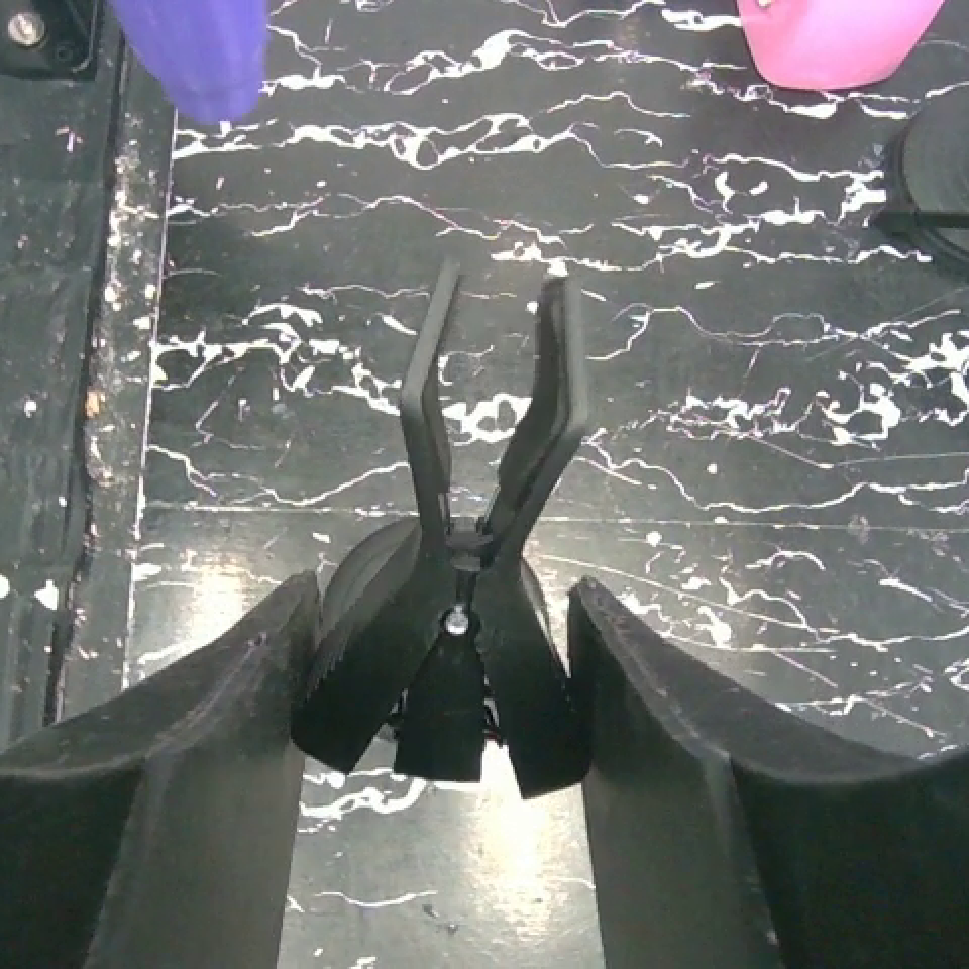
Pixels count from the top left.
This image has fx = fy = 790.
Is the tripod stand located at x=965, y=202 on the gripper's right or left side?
right
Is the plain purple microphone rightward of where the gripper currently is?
no
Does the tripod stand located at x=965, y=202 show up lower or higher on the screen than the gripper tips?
higher
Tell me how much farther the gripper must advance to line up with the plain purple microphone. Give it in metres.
0.097 m
